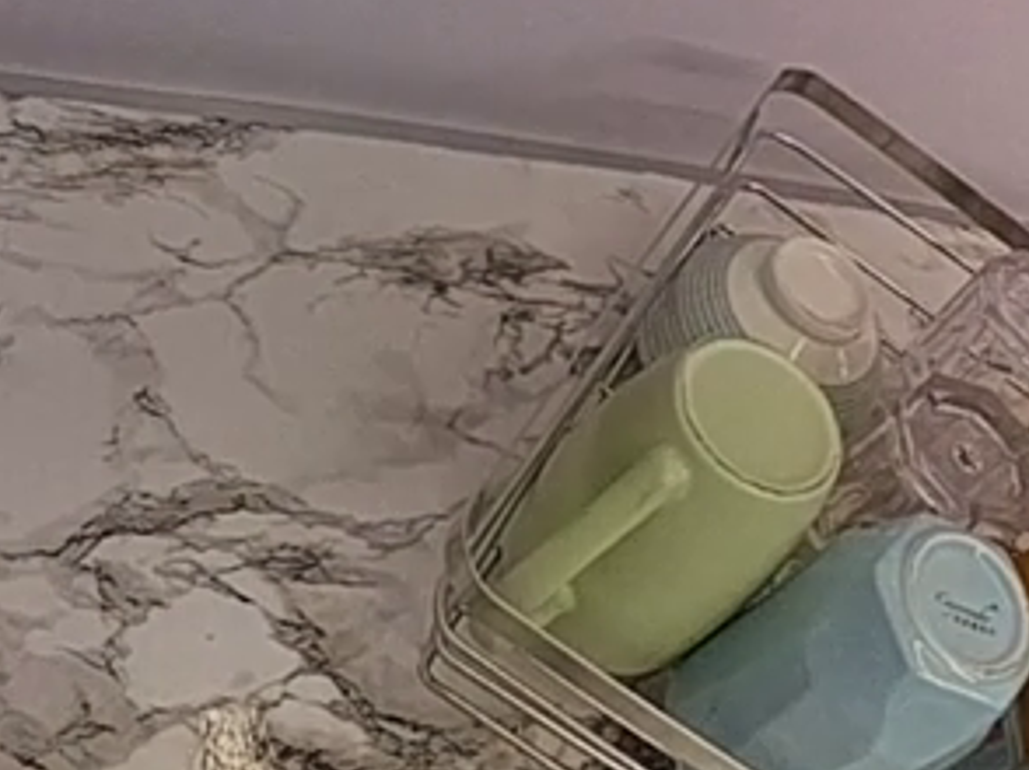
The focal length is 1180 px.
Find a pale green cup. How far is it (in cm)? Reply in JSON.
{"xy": [677, 495], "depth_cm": 32.2}
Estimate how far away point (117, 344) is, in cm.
41.2
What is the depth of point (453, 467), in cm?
44.1
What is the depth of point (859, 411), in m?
0.450
